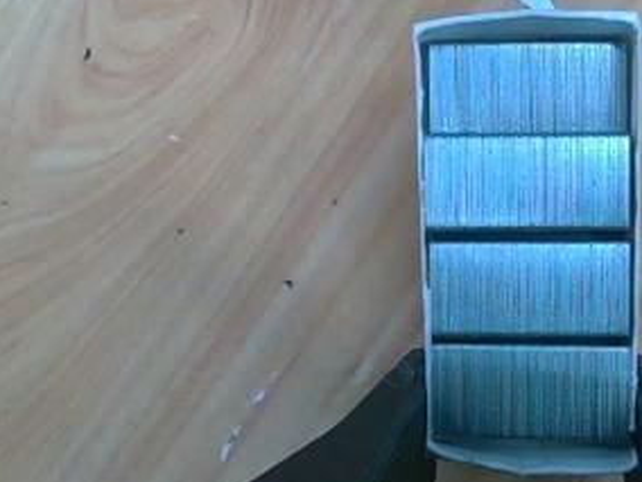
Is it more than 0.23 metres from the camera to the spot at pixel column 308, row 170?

nope

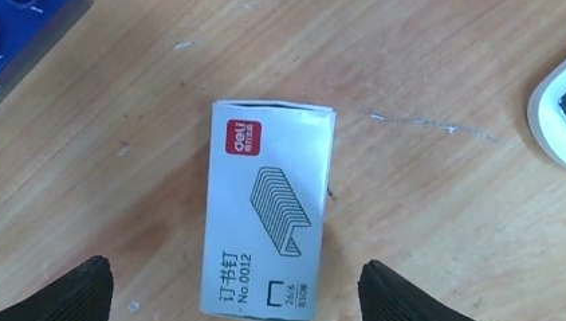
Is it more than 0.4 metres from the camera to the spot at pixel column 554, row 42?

nope

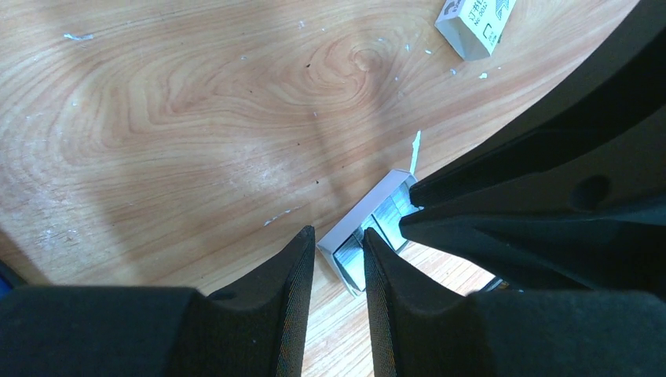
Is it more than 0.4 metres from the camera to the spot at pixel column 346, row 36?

nope

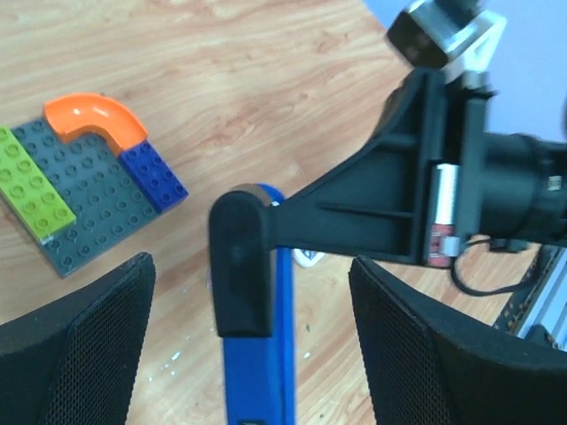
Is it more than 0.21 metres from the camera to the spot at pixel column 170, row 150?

yep

